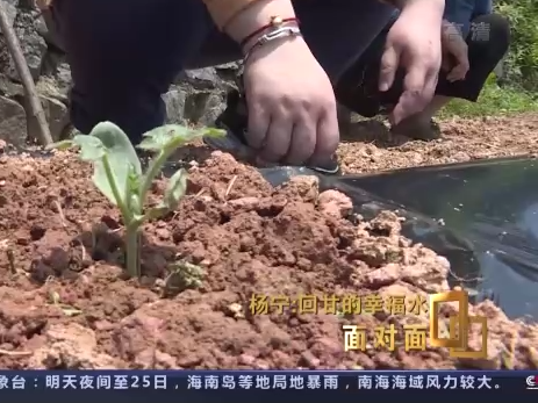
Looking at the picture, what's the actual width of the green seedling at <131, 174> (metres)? 0.11 metres
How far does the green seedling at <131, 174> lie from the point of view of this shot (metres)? 0.98 metres
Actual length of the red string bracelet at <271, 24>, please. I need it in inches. 2 inches
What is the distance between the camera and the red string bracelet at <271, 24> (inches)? 46 inches
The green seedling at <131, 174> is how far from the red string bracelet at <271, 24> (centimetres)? 27 centimetres
